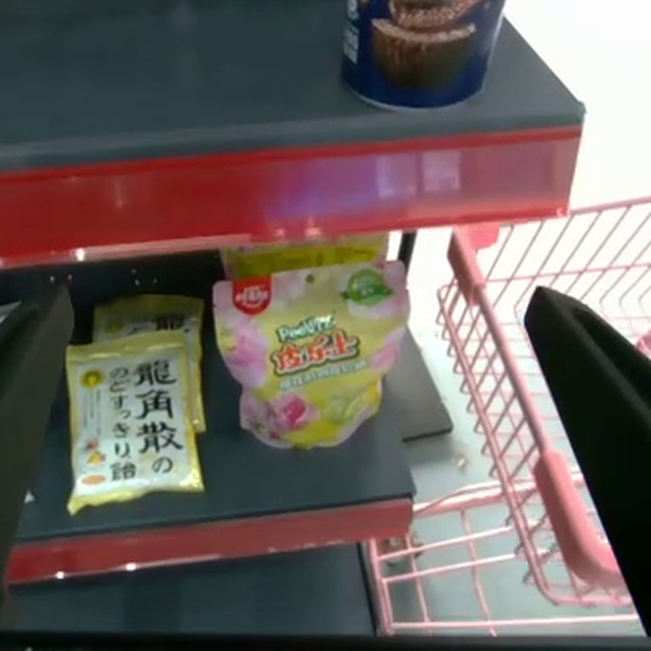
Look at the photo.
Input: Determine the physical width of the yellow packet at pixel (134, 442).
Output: 12.2 centimeters
